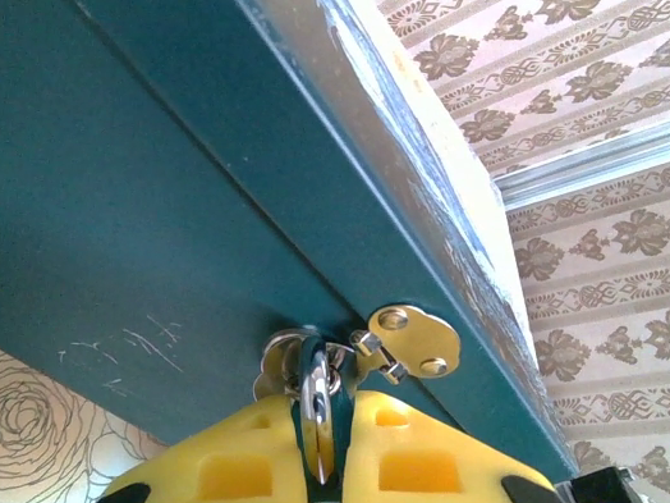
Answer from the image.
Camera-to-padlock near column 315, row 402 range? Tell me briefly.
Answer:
Somewhere near 78 mm.
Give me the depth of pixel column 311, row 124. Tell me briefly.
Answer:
About 65 mm.
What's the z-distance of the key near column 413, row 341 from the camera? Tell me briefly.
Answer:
About 91 mm.
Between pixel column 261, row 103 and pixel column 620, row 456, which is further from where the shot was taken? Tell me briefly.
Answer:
Probably pixel column 620, row 456.
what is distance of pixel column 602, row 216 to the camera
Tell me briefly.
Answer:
Approximately 706 mm.
